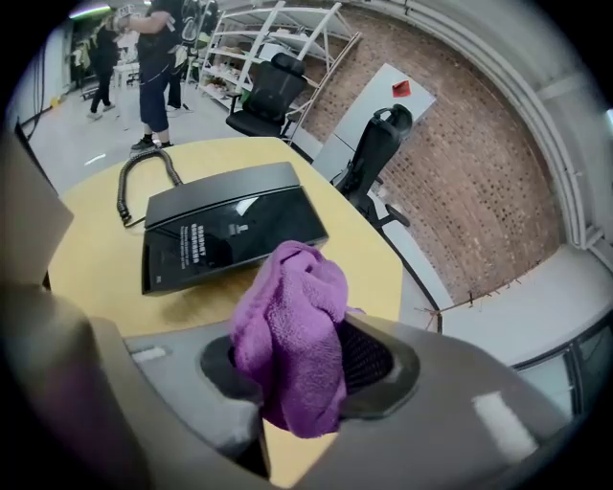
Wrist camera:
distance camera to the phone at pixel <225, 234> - 12cm
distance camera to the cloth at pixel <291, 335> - 7cm
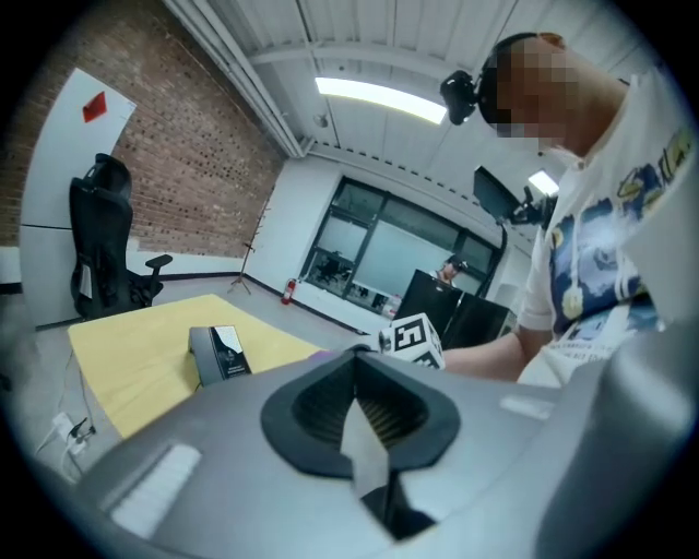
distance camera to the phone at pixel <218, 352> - 29cm
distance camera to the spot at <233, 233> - 221cm
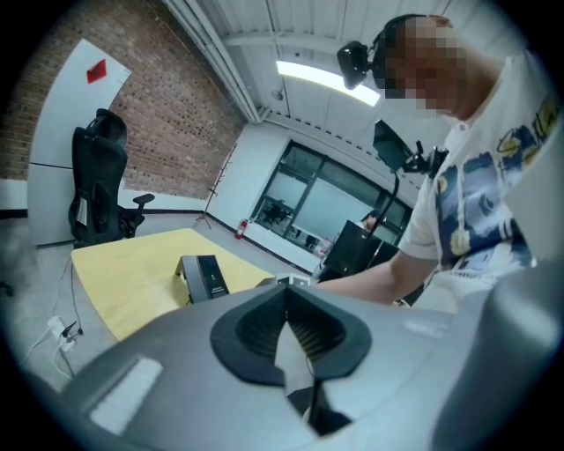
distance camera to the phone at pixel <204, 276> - 33cm
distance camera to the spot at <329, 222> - 284cm
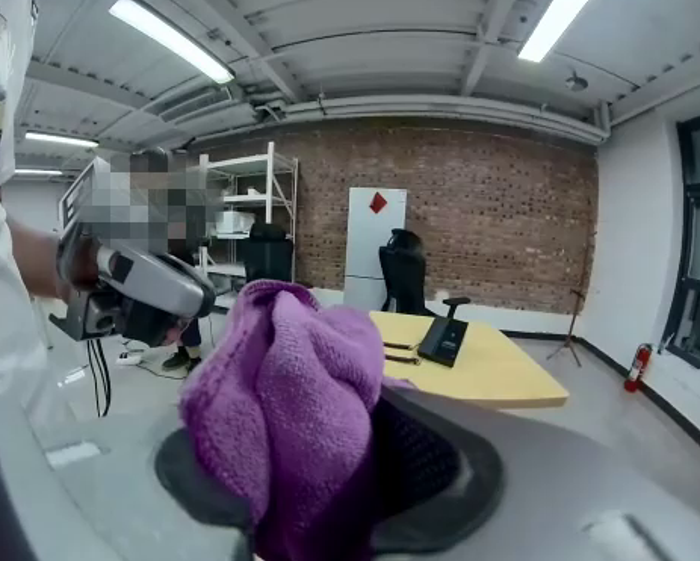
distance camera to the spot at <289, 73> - 181cm
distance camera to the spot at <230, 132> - 252cm
